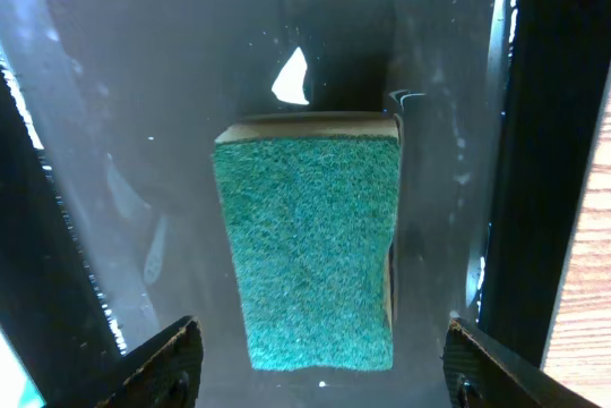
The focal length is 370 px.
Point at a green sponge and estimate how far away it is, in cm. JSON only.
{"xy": [308, 187], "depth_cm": 11.1}
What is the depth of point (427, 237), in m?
0.15
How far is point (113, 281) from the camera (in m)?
0.17
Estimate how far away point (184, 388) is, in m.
0.09
